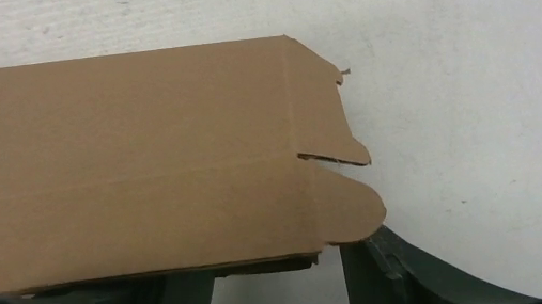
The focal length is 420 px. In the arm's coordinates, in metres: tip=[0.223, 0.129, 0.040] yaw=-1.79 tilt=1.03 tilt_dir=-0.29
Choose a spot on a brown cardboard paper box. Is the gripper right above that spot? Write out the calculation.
Brown cardboard paper box: pixel (89, 169)
Going straight down, the gripper lands at: (272, 201)
Offset right in the picture ≈ -0.052 m
Offset up in the picture ≈ 0.007 m
Picture right, in the arm's axes = (cos(yaw), sin(yaw)) = (cos(-1.79), sin(-1.79)) = (-0.217, -0.976)
Picture up, in the arm's axes = (-sin(yaw), cos(yaw)) = (0.976, -0.217)
Move = offset right × picture right + offset up × picture up = -0.052 × (-0.217, -0.976) + 0.007 × (0.976, -0.217) = (0.018, 0.049) m
Target = tip + move = (0.223, 0.129) + (0.018, 0.049) = (0.241, 0.178) m
Length of the move = √(0.018² + 0.049²) = 0.052 m
Lined up (within 0.02 m)? 0.052 ≥ 0.02, so no
